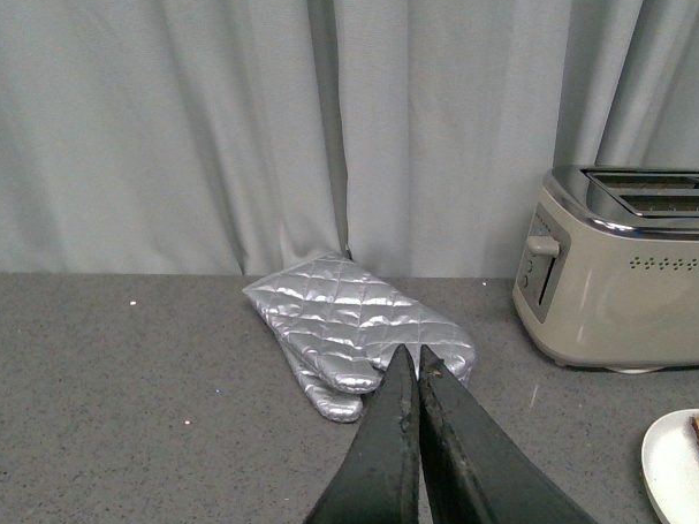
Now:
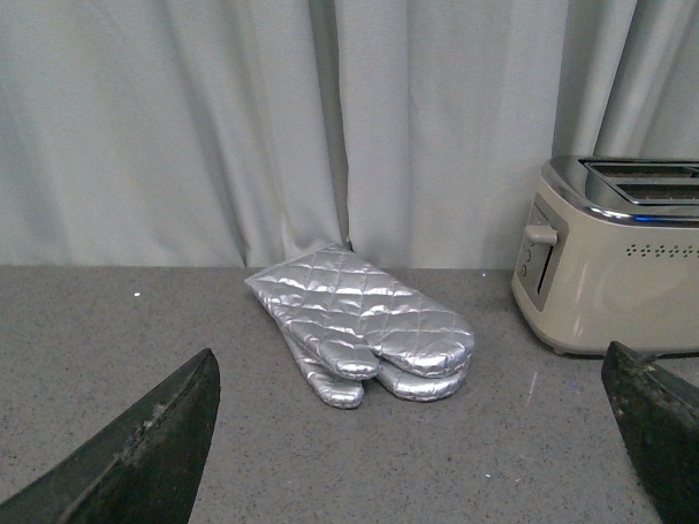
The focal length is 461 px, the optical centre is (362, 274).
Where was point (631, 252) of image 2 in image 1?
[635, 265]
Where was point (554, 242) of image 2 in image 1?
[556, 253]
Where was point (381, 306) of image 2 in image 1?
[380, 317]
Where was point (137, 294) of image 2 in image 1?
[133, 302]
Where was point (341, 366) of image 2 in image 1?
[339, 380]
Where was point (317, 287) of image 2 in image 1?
[315, 297]
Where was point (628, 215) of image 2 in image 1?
[631, 228]
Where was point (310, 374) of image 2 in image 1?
[308, 387]
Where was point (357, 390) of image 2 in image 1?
[356, 404]
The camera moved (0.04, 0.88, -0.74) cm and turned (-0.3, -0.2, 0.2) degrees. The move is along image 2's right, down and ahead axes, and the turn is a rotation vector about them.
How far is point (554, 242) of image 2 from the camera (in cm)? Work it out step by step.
Match in image 1: (556, 253)
Lens distortion: small
Without the rotation = (556, 253) rotated by (0.3, 0.2, -0.2) degrees = (558, 250)
Shift in y = 250 − 242 = 8 px, too small to triangulate
Estimated depth ≈ 46.6 cm
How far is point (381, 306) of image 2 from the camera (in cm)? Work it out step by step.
Match in image 1: (380, 317)
Lens distortion: small
Without the rotation = (380, 317) rotated by (0.3, 0.2, -0.2) degrees = (382, 315)
Shift in y = 315 − 306 = 9 px, too small to triangulate
Estimated depth ≈ 53.8 cm
